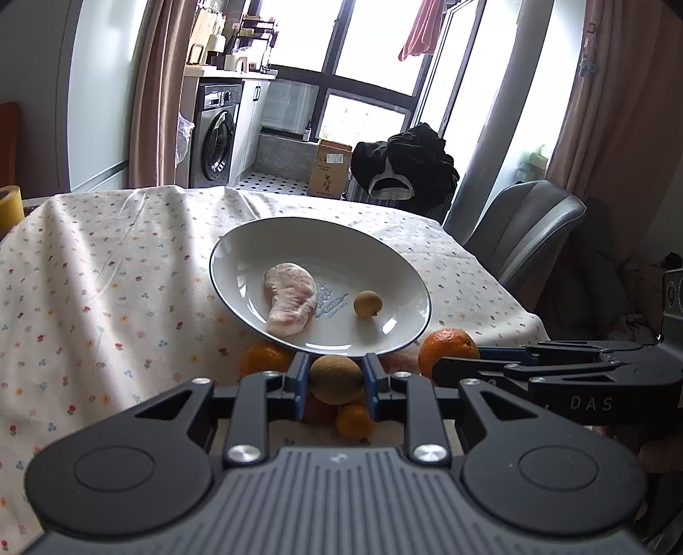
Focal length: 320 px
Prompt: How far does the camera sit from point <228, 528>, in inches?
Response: approximately 1.5 inches

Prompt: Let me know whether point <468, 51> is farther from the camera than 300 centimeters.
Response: no

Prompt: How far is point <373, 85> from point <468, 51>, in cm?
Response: approximately 106.9 centimeters

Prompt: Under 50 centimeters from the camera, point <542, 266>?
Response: no

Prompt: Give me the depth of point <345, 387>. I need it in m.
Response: approximately 0.133 meters

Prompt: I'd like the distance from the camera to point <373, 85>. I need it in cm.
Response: approximately 234.7 centimeters

